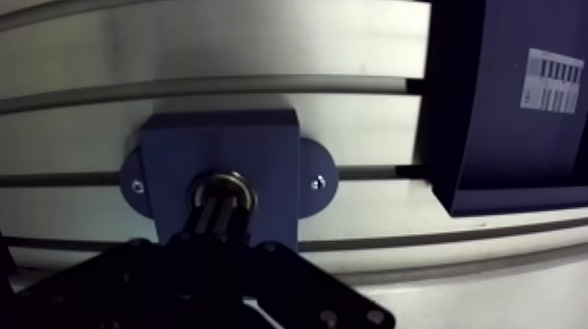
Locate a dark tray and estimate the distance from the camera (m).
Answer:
(485, 111), 0.186 m

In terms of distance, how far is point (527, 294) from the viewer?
249 mm

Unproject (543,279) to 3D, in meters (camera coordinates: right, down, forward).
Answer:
(0.206, 0.092, 0.243)

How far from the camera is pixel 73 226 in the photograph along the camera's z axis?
20.8cm

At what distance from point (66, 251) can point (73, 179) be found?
59mm

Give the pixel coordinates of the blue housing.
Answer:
[257, 145]

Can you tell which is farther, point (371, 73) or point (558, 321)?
point (558, 321)

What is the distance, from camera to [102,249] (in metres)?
0.220

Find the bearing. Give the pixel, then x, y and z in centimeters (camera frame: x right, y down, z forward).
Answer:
[238,186], at (-2.6, 1.0, 17.0)

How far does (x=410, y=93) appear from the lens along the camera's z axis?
190mm

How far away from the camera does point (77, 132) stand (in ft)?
0.597

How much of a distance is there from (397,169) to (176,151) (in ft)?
0.411

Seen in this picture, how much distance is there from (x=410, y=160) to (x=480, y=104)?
0.052 m

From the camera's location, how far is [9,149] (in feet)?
0.595

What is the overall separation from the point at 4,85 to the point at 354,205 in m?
0.222

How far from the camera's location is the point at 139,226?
8.27 inches

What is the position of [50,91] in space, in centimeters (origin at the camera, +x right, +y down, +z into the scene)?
(-13.4, -4.2, 17.0)

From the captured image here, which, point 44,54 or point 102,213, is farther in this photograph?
point 102,213

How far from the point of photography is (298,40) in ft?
0.562

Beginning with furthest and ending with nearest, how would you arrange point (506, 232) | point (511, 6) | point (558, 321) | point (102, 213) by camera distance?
point (558, 321) → point (506, 232) → point (102, 213) → point (511, 6)
